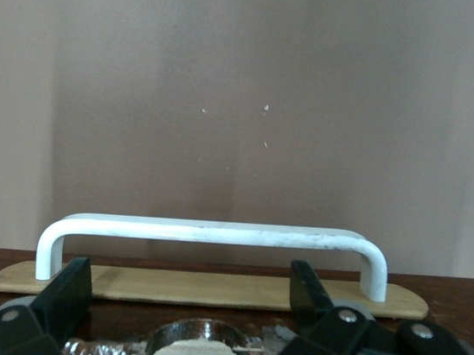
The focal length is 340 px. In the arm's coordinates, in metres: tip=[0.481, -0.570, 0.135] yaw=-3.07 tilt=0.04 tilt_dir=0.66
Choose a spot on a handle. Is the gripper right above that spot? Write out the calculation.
Handle: at (210, 232)
Spot straight below the gripper: (206, 202)
Error right in the image ≈ 0.010 m
Error up in the image ≈ 0.021 m, ignoring height (the point only appears below the landing spot because of the viewpoint)
Image right, in the arm's axes = (cos(yaw), sin(yaw)) = (cos(-3.07), sin(-3.07)) = (-0.997, -0.072)
Image up, in the arm's axes = (-sin(yaw), cos(yaw)) = (0.072, -0.997)
Move = error right · image right + error up · image up = 0.010 · (-0.997, -0.072) + 0.021 · (0.072, -0.997) = (-0.008, -0.022) m
Goal = tip + move = (0.481, -0.570) + (-0.008, -0.022) = (0.473, -0.592) m
Length of the move = √((-0.008)² + (-0.022)²) = 0.023 m
Lined up (within 0.02 m)? 0.023 ≥ 0.02, so no
